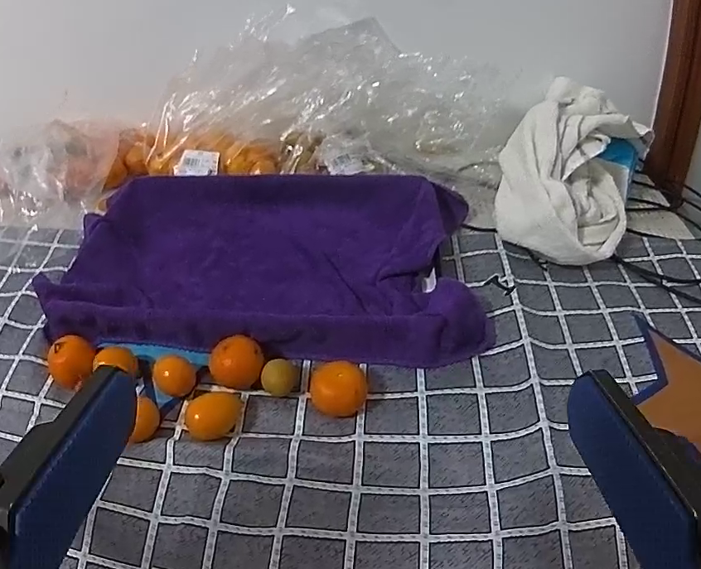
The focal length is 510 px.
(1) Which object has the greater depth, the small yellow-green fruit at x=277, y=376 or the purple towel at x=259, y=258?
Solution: The more distant is the purple towel.
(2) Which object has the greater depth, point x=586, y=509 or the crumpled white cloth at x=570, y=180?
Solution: The more distant is the crumpled white cloth at x=570, y=180.
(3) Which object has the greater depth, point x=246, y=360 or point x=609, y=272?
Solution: The more distant is point x=609, y=272.
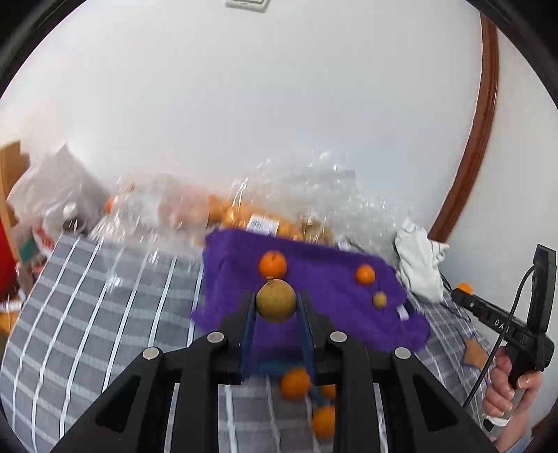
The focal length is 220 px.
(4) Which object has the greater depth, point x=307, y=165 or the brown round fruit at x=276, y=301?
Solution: The more distant is point x=307, y=165.
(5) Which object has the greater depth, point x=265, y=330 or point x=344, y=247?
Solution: The more distant is point x=344, y=247.
